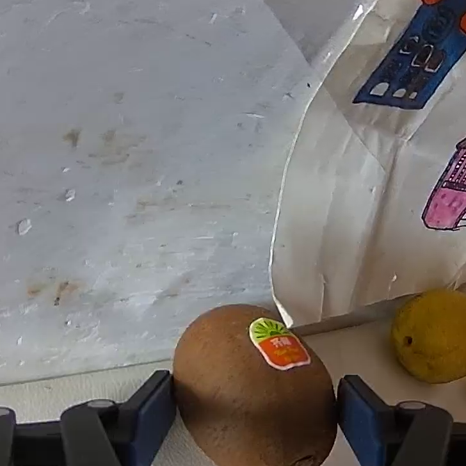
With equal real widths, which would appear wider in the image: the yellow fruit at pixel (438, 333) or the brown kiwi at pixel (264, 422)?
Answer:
the brown kiwi
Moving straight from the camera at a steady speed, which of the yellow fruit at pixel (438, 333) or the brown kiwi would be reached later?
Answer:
the yellow fruit
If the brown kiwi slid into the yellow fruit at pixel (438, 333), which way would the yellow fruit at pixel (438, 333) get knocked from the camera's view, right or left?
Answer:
right
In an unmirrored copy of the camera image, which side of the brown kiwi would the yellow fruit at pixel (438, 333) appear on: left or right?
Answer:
right
